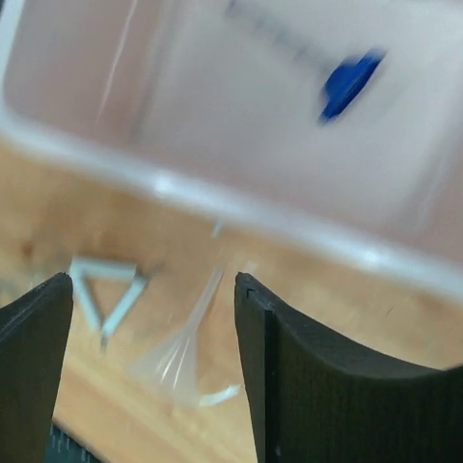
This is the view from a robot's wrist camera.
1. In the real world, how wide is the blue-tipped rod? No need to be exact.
About 24 millimetres
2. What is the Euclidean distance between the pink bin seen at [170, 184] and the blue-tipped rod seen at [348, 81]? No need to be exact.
About 164 millimetres
